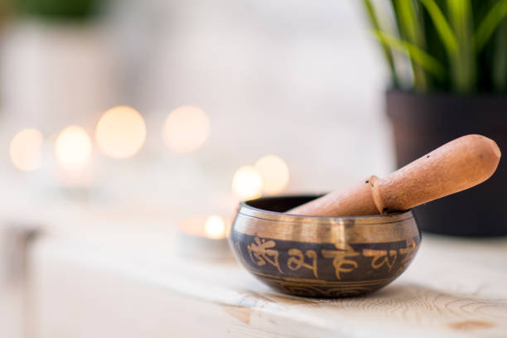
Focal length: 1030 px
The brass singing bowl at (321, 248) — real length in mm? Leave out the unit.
90
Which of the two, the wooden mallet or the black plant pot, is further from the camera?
black plant pot
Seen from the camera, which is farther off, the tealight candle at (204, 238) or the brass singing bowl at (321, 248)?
tealight candle
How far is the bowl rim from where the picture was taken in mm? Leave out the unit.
500
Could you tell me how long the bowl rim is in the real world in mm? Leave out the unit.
86
